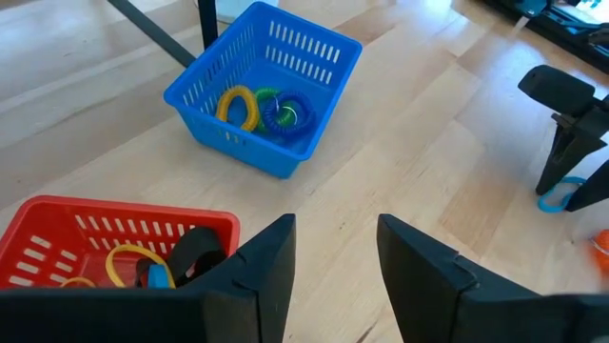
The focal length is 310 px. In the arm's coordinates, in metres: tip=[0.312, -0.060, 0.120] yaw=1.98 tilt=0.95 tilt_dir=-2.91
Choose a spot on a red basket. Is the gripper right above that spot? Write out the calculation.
Red basket: at (114, 238)
Spot straight below the gripper: (278, 301)
Error right in the picture ≈ -0.109 m
Error up in the picture ≈ 0.029 m
Picture right, in the arm's axes = (cos(yaw), sin(yaw)) = (cos(1.98), sin(1.98)) = (-0.398, 0.917)
Picture up, in the arm's axes = (-sin(yaw), cos(yaw)) = (-0.917, -0.398)
Move = error right * picture right + error up * picture up = -0.109 * (-0.398, 0.917) + 0.029 * (-0.917, -0.398) = (0.017, -0.111) m
Goal = tip + move = (0.312, -0.060) + (0.017, -0.111) = (0.329, -0.171) m
Length of the move = sqrt(0.017^2 + (-0.111)^2) = 0.112 m
Lined up (within 0.02 m)? 0.112 >= 0.02, so no
